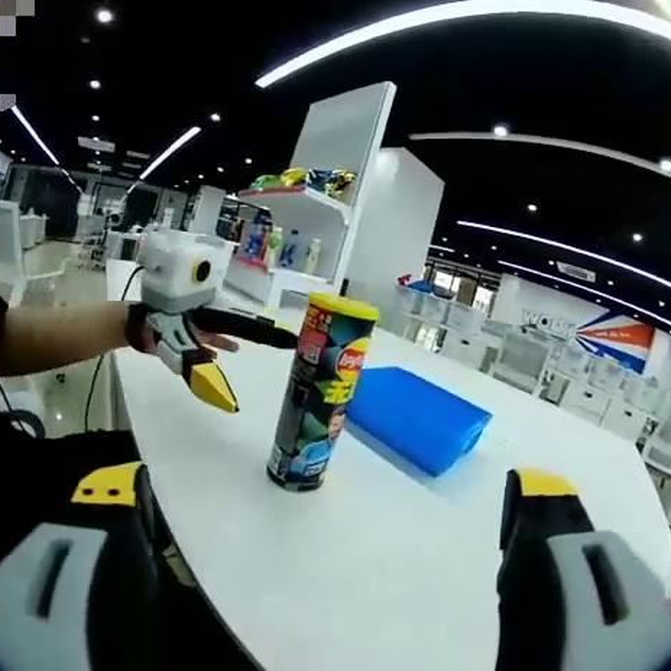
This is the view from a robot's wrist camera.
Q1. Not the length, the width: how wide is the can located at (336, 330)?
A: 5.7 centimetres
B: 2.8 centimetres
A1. A

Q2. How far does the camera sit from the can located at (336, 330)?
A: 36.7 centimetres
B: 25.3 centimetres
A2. B

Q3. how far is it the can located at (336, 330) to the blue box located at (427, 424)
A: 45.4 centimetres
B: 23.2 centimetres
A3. B

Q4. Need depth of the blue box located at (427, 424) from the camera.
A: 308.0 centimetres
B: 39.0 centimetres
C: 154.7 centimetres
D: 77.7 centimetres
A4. B

